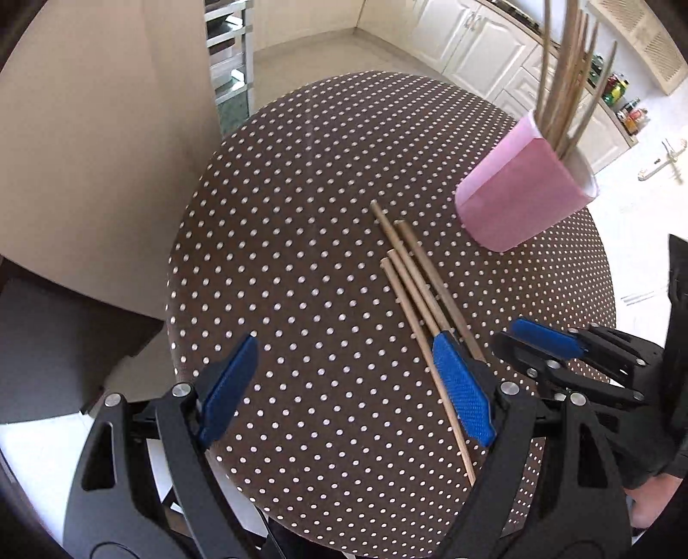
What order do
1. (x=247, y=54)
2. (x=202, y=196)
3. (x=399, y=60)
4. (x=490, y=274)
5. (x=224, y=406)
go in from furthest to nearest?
(x=399, y=60), (x=247, y=54), (x=490, y=274), (x=202, y=196), (x=224, y=406)

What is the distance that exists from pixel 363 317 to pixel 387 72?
28.5 centimetres

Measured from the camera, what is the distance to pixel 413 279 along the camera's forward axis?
0.575 feet

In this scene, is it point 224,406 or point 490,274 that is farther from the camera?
point 490,274

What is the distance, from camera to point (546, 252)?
8.80 inches

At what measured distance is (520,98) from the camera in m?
1.11

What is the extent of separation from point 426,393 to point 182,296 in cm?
16.8

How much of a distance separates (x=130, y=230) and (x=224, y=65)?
627mm

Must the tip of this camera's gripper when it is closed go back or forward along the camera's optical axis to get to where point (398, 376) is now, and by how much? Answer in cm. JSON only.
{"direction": "forward", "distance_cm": 2.4}

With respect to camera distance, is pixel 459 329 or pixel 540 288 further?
pixel 540 288

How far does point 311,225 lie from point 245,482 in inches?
6.89

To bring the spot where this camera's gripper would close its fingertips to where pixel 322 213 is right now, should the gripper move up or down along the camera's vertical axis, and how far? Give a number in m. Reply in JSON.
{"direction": "up", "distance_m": 0.070}

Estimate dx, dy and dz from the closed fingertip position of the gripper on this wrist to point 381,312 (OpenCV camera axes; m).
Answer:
(0.022, -0.005, 0.034)

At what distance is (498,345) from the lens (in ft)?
0.46

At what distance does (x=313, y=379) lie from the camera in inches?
5.67

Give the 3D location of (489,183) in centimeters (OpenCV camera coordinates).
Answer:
(10.8, -6.2, 17.4)

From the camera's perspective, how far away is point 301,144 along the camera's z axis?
0.627 feet

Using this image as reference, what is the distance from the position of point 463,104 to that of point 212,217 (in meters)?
0.32

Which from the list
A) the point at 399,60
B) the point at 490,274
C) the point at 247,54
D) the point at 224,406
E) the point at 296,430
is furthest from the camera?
the point at 399,60

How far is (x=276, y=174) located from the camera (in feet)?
0.59

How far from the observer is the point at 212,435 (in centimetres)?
6.0

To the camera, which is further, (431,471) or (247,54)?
(247,54)

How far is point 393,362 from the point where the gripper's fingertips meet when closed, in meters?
0.05

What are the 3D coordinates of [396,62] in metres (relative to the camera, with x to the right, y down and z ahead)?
(0.343, -1.380, 1.393)

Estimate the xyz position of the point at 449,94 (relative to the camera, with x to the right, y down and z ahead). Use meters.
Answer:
(0.133, -0.219, 0.270)

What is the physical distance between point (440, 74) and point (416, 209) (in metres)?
1.83

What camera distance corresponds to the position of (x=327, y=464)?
0.13 meters
